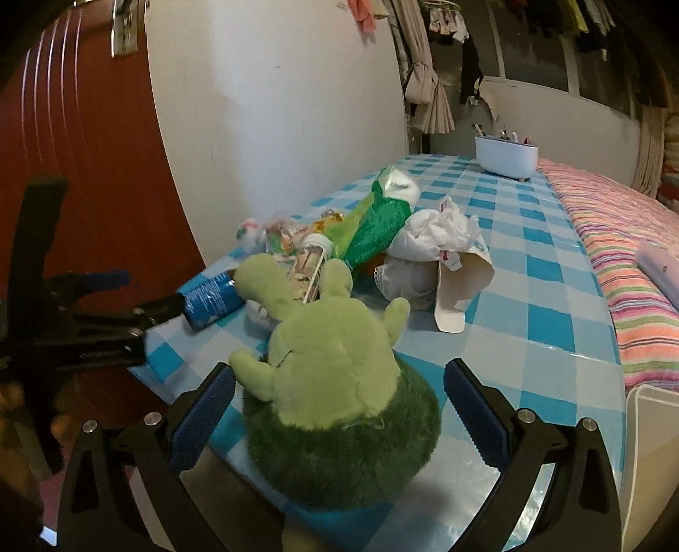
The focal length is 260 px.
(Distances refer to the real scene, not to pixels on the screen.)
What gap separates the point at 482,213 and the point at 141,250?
58.1 cm

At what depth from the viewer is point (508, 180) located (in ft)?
1.962

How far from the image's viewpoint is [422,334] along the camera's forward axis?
8.57 inches

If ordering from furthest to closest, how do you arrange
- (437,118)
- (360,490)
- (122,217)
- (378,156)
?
(437,118) → (378,156) → (122,217) → (360,490)

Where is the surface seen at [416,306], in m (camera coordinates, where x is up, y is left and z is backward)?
(-0.017, -0.073, -0.239)

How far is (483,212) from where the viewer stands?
41.9 cm

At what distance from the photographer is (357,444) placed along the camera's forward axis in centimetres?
8.9

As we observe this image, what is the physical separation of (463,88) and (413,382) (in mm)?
2044

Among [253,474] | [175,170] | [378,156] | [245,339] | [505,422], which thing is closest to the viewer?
[505,422]

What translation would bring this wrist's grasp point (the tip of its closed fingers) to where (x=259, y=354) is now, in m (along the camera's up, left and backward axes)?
(-0.024, 0.073, -0.096)

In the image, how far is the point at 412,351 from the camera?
205 millimetres

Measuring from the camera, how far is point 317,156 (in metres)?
0.825

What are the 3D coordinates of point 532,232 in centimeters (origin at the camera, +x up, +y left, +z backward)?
(9.4, -32.5, -34.1)

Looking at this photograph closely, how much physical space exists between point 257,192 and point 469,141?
1840mm

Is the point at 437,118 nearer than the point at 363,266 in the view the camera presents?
No

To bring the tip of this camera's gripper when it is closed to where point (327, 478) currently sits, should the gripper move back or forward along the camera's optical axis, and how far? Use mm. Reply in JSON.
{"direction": "back", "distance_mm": 45}

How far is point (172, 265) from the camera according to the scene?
36.4 cm

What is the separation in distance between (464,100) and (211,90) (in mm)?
1730

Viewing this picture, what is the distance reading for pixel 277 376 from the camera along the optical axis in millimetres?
106

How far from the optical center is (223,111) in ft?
1.592

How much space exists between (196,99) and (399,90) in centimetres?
133.6

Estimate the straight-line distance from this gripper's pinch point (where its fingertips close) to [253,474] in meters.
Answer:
0.104

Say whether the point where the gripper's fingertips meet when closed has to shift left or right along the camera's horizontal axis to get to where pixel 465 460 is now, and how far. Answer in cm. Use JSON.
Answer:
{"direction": "right", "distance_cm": 7.8}

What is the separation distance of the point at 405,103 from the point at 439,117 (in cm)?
24.8

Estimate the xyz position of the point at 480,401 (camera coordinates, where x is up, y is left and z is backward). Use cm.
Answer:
(-4.0, -5.1, -7.7)

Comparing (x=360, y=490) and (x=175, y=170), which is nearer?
(x=360, y=490)

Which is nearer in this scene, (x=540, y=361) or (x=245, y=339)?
(x=540, y=361)
